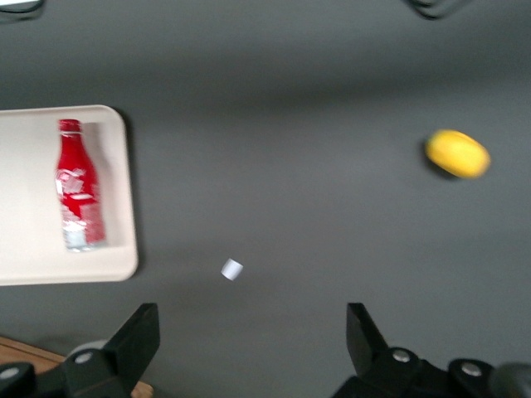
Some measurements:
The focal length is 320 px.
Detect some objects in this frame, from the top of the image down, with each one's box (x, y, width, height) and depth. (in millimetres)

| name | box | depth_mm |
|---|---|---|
| white tray | [0, 105, 138, 180] | 500 |
| red bottle | [56, 119, 49, 132] | 454 |
| yellow lemon | [426, 129, 64, 49] | 442 |
| small white cube | [222, 259, 21, 21] | 500 |

